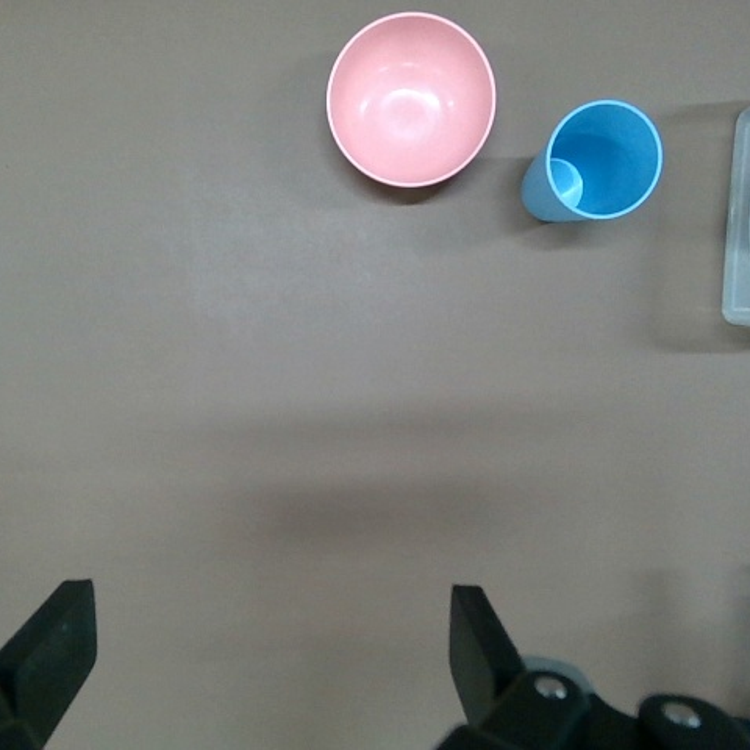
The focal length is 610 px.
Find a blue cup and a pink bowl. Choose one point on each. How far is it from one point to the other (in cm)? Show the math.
Blue cup: at (597, 167), depth ≈ 50.5 cm
Pink bowl: at (413, 78), depth ≈ 51.4 cm
Gap across the image ≈ 17.3 cm
Depth gap = 51.4 - 50.5 = 0.9 cm
Distance = √(gap across the image² + depth gap²) = √(17.3² + 0.9²) = 17.3 cm
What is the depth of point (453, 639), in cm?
14.4
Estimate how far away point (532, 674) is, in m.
0.11
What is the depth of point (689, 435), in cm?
55.7
